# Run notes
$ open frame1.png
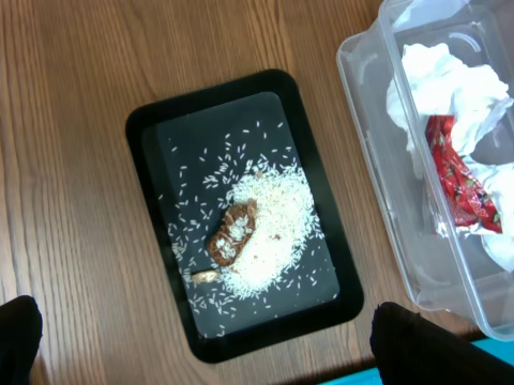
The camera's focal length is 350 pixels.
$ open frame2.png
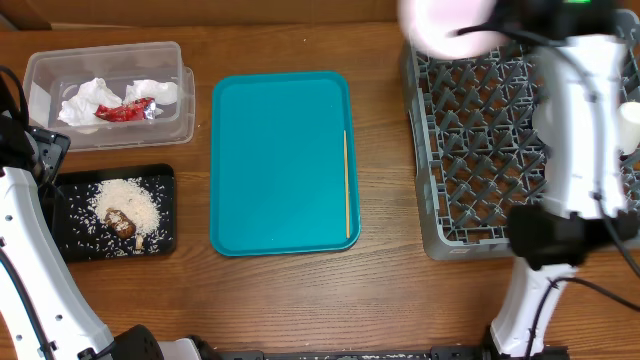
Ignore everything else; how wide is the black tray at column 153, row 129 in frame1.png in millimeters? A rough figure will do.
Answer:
roughly 199 millimeters
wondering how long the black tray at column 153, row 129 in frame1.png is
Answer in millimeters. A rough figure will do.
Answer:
roughly 289 millimeters
